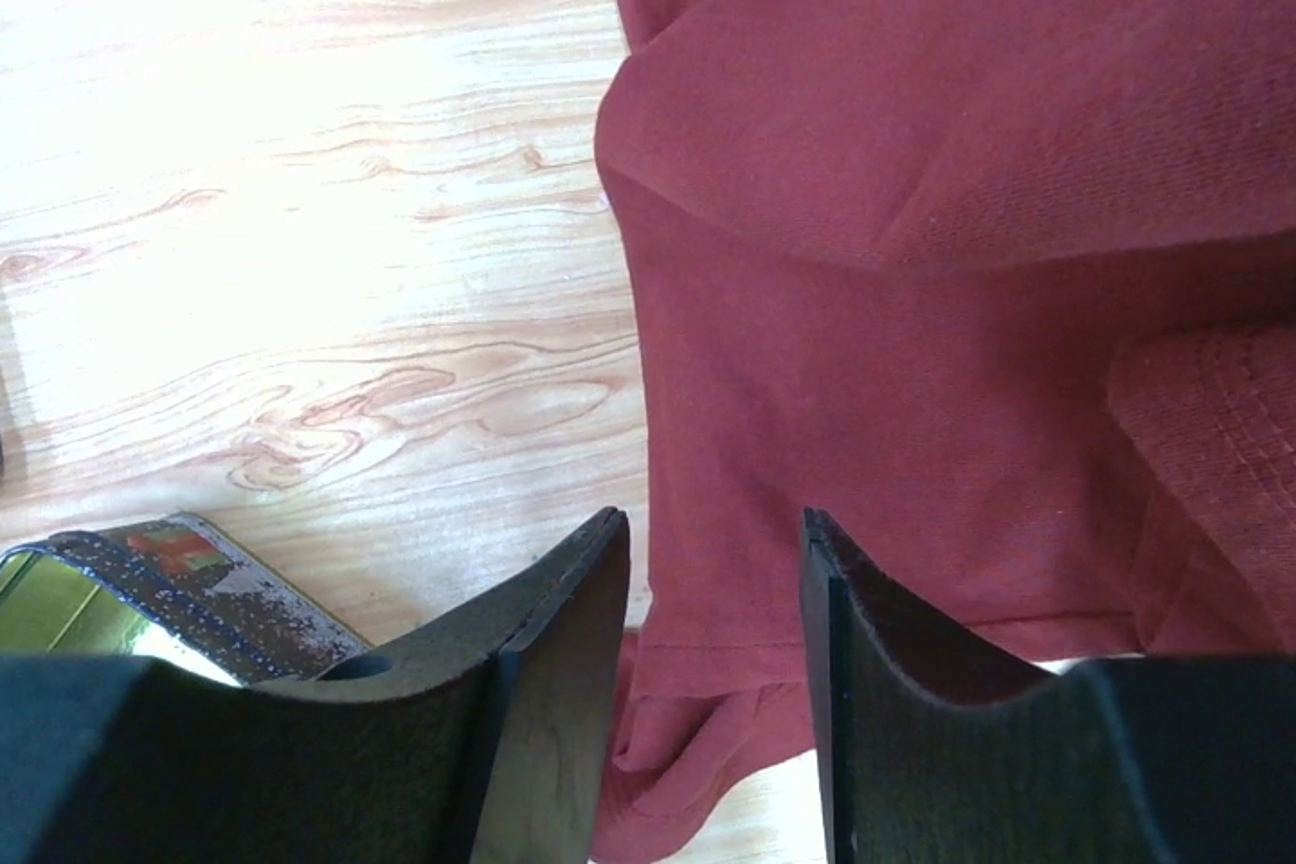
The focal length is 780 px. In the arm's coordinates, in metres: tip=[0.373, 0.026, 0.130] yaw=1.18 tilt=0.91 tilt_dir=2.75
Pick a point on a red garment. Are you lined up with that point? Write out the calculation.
Red garment: pixel (1071, 252)
Where the gripper would land if lowered straight down: (721, 510)
Error right in the image ~ 0.051 m
Error up in the image ~ 0.042 m
Image right, in the arm's axes = (cos(yaw), sin(yaw)) = (cos(1.18), sin(1.18)) = (0.381, 0.925)
Image up, in the arm's axes = (-sin(yaw), cos(yaw)) = (-0.925, 0.381)
Move = error right * image right + error up * image up = 0.051 * (0.381, 0.925) + 0.042 * (-0.925, 0.381) = (-0.019, 0.063) m
Goal = tip + move = (0.373, 0.026) + (-0.019, 0.063) = (0.354, 0.089) m
Length of the move = sqrt((-0.019)**2 + 0.063**2) = 0.066 m
Lined up (within 0.02 m)? 0.066 >= 0.02, so no
